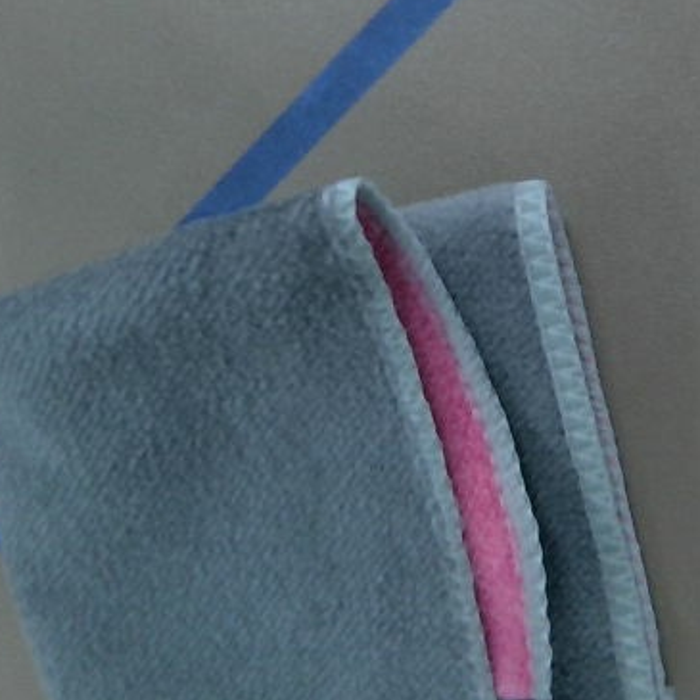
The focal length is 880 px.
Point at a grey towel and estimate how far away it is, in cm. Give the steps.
Pixel: (305, 488)
Edges: (8, 568), (610, 433)
Size in pixels = √((610 − 8)² + (568 − 433)²) = 617 px
True size ≈ 12.7 cm
Depth = focal length × true size ÷ size in pixels = 880 × 12.7 ÷ 617 = 18.1 cm
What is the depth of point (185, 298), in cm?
16.2
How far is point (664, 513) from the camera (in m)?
0.178
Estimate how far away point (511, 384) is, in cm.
16.7
